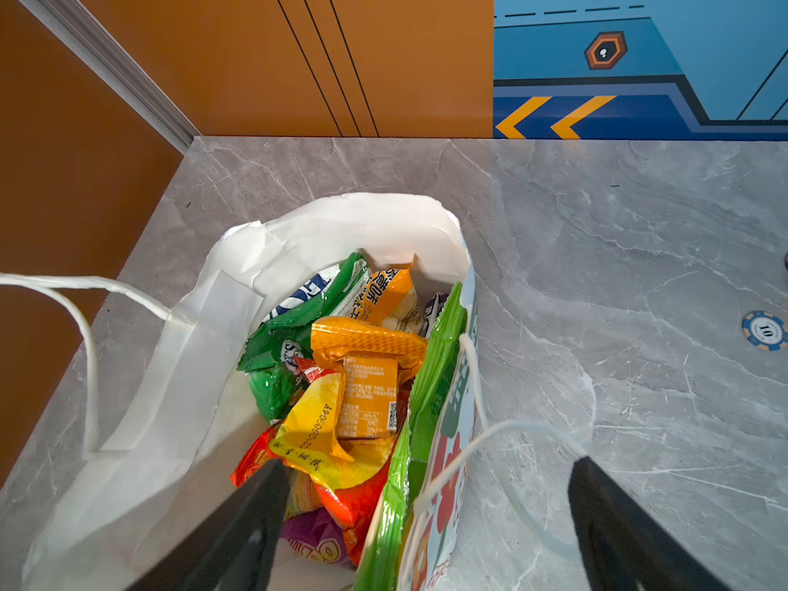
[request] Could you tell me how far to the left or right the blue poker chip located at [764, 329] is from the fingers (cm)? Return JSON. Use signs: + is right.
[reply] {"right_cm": 36.5}
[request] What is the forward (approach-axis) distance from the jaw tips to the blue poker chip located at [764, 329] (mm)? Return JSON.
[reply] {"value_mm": 231}
